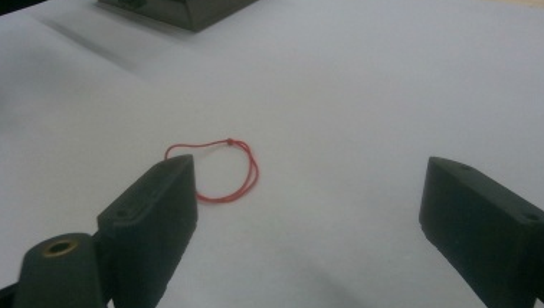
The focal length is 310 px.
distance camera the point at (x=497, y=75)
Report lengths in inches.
9.6 in.
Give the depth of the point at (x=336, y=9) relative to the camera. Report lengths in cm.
35.7 cm.
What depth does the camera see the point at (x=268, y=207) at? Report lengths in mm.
183 mm.
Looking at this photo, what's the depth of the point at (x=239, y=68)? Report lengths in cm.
29.1 cm.
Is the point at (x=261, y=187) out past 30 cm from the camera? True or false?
False.
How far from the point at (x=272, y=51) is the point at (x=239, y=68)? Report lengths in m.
0.041 m.
